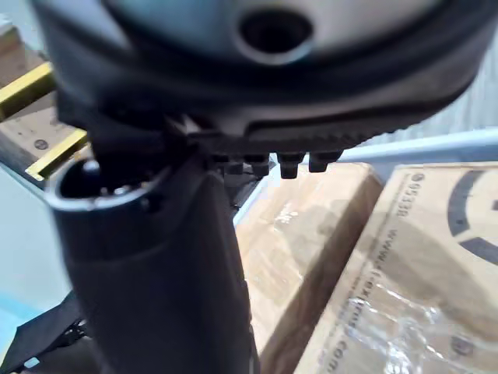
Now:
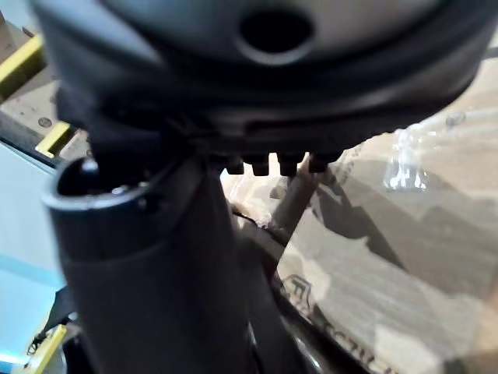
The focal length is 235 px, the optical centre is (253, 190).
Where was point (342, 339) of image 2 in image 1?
out of view
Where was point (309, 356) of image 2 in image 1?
out of view
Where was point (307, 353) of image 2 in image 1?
out of view
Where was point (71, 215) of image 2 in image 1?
on the gripper
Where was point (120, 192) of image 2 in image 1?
on the gripper
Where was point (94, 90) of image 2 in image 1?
on the gripper
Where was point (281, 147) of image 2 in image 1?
on the gripper
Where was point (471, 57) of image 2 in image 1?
on the gripper
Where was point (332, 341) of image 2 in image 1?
out of view
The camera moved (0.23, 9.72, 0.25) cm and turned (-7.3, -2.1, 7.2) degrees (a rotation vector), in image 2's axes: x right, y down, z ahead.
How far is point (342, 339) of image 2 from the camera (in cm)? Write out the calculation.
Match in image 1: out of view, so can't triangulate
Estimated depth ≈ 9.2 cm
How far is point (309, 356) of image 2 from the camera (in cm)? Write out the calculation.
Match in image 1: out of view, so can't triangulate
Estimated depth ≈ 8.9 cm
